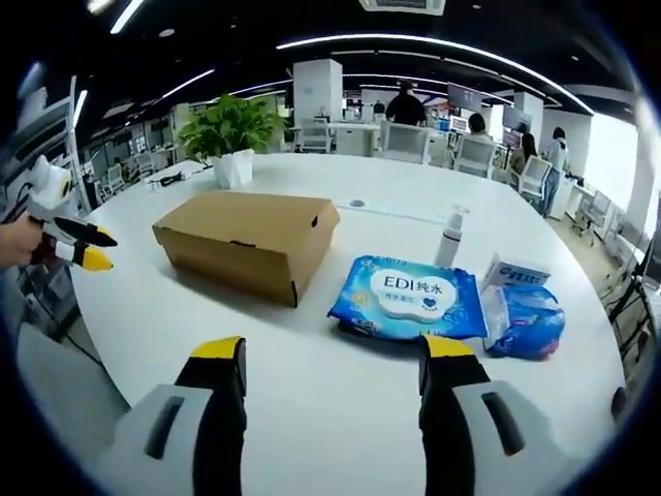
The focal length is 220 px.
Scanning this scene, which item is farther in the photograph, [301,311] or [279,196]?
[279,196]

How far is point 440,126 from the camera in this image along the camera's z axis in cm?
420.5

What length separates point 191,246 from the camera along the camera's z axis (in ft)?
0.92

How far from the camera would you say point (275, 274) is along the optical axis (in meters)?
0.25

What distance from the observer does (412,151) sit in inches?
75.22

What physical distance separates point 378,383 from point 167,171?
1.72 metres

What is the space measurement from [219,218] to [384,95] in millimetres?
6426

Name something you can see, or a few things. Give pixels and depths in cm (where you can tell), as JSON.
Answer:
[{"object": "white pump bottle", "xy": [449, 237], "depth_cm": 27.0}, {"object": "smaller blue packet", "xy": [528, 320]}, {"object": "small white-and-blue box", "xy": [514, 273], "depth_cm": 24.2}]

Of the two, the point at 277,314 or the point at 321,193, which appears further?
the point at 321,193

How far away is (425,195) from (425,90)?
6351mm

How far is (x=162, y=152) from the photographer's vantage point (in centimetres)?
391.8

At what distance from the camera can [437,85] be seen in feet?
14.34

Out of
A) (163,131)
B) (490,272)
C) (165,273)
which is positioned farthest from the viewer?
(163,131)

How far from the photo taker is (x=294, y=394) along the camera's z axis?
0.18 m

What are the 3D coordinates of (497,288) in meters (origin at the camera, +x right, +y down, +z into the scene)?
(0.222, 0.060, 0.227)

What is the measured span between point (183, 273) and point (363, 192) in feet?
1.66

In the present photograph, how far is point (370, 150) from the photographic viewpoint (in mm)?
3308

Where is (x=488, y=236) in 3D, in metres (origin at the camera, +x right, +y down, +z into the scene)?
(0.375, -0.020, 0.428)
